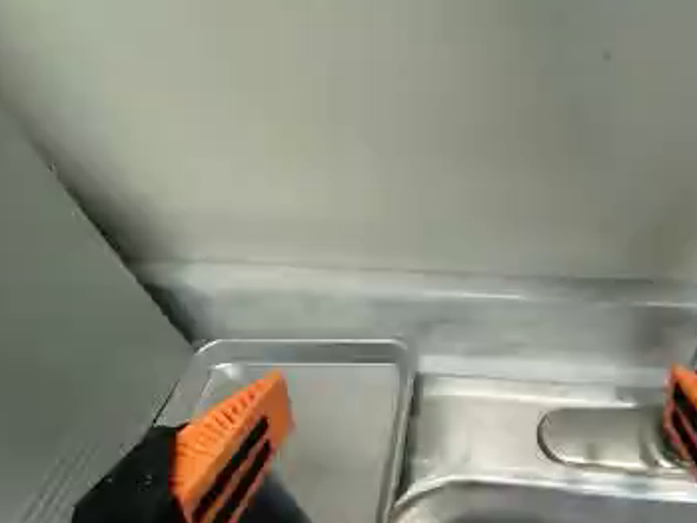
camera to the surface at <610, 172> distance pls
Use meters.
About 0.325 m
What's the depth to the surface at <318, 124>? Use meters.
About 0.380 m
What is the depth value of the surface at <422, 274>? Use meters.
About 0.457 m
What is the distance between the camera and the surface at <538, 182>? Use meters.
About 0.351 m
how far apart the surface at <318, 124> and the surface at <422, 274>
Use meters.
About 0.166 m
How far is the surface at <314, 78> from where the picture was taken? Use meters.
About 0.353 m
